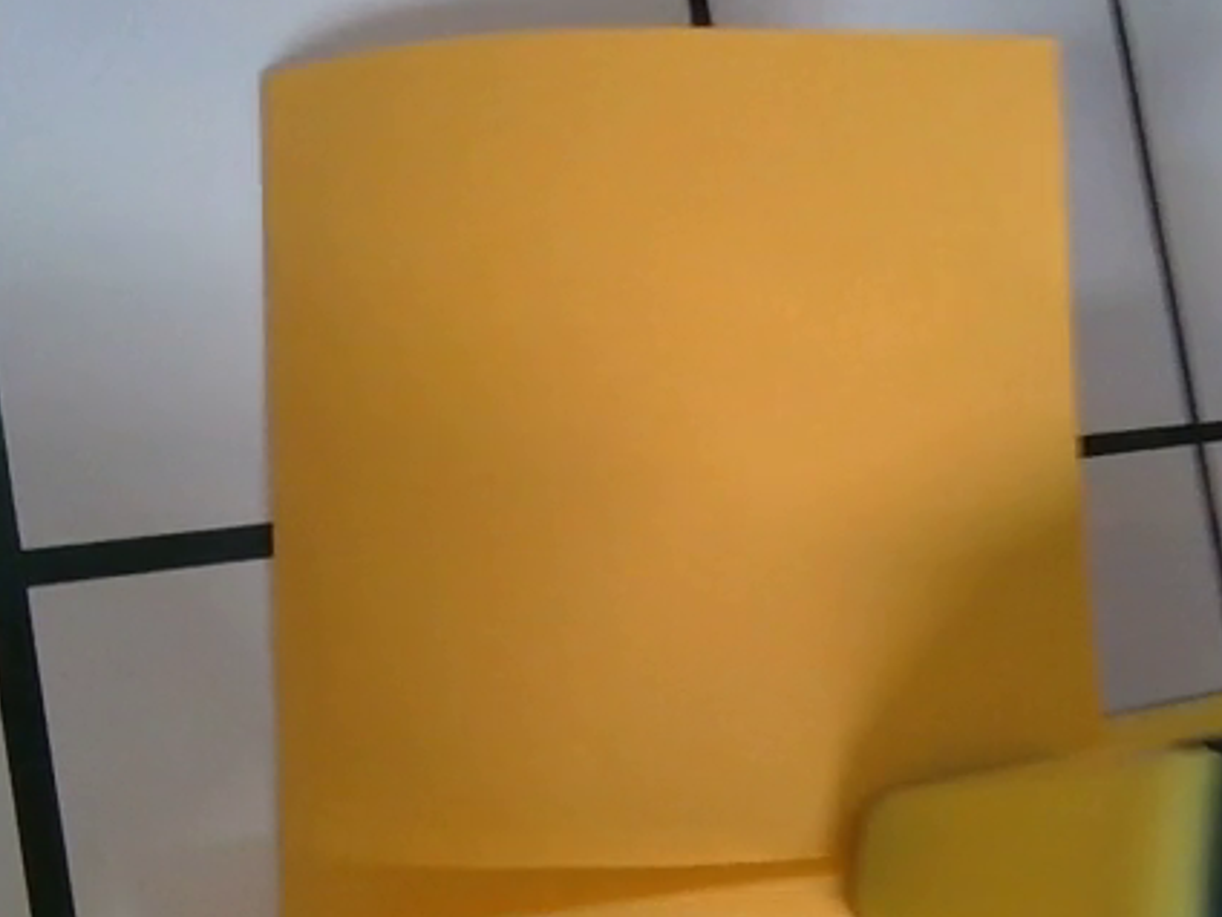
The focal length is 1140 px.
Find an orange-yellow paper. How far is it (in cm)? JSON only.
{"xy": [675, 431], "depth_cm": 14.0}
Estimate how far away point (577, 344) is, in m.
0.139
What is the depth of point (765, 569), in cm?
14.1
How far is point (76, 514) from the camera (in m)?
0.120
